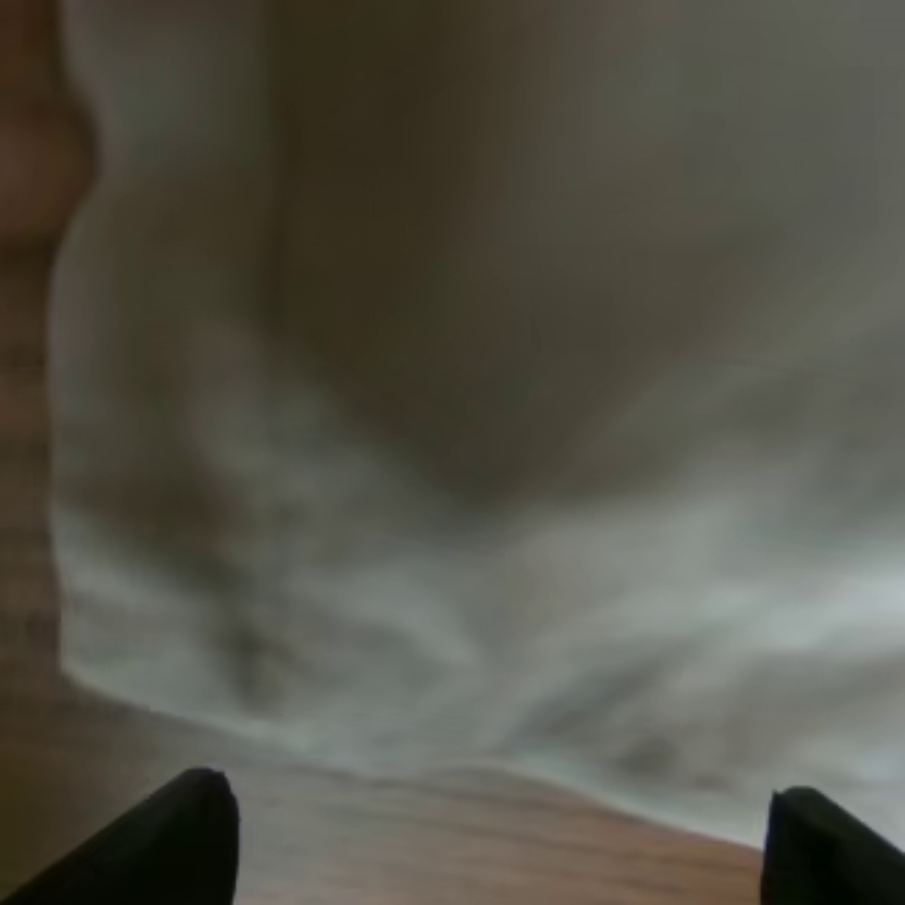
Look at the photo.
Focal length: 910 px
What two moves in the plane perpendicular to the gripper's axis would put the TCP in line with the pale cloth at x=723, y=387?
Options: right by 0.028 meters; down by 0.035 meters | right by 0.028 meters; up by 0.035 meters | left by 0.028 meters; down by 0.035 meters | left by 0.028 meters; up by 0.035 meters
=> right by 0.028 meters; up by 0.035 meters
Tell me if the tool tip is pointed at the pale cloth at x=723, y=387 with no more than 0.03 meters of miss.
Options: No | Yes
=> No
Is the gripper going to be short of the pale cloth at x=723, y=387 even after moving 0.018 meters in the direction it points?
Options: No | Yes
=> Yes
